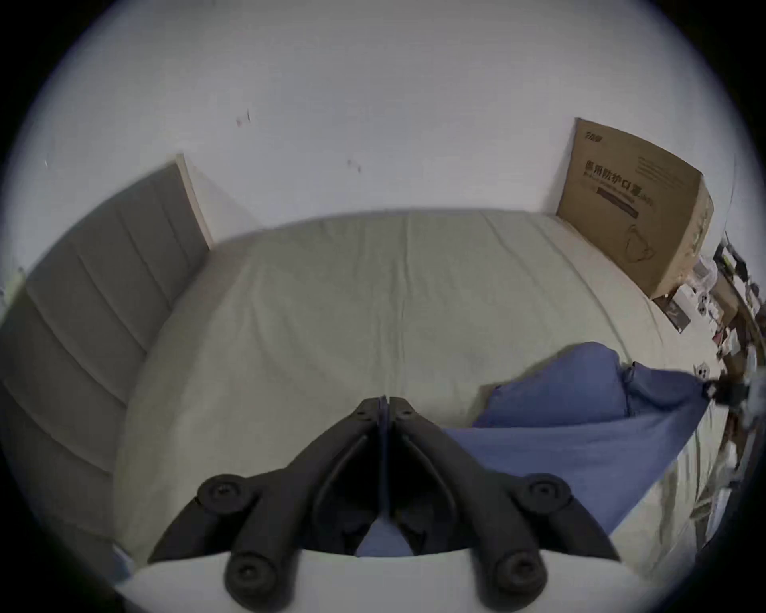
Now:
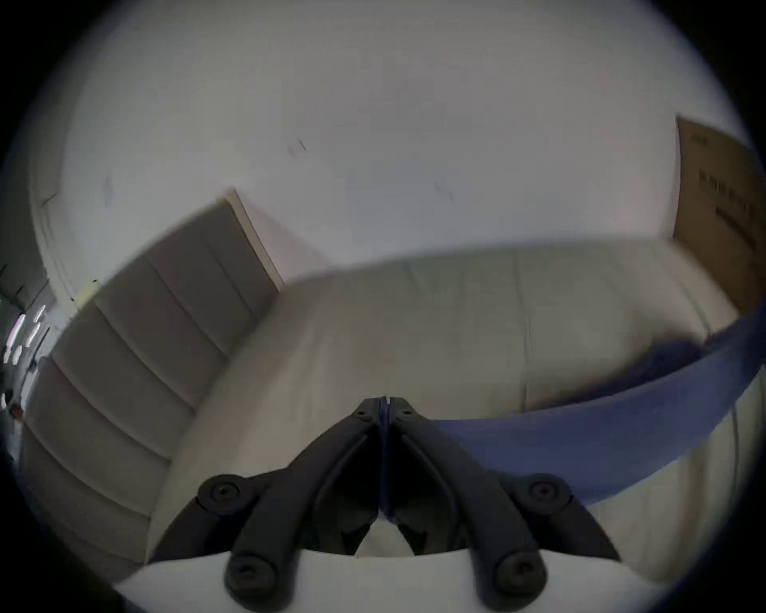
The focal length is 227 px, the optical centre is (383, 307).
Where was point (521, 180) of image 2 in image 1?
[414, 164]
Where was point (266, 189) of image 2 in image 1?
[212, 157]
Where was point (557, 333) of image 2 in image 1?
[426, 256]
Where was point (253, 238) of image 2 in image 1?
[193, 199]
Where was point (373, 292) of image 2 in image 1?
[295, 239]
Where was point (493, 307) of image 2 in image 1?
[382, 243]
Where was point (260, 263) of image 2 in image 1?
[197, 222]
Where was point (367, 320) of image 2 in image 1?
[291, 255]
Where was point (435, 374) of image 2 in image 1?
[341, 277]
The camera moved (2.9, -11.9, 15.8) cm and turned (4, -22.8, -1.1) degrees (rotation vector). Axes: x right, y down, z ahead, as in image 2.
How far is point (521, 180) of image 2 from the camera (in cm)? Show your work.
Same point in image 1: (414, 164)
Lens distortion: too large to triangulate
Estimated depth ≈ 42.7 cm
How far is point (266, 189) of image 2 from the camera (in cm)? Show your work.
Same point in image 1: (212, 157)
Lens distortion: too large to triangulate
Estimated depth ≈ 54.6 cm
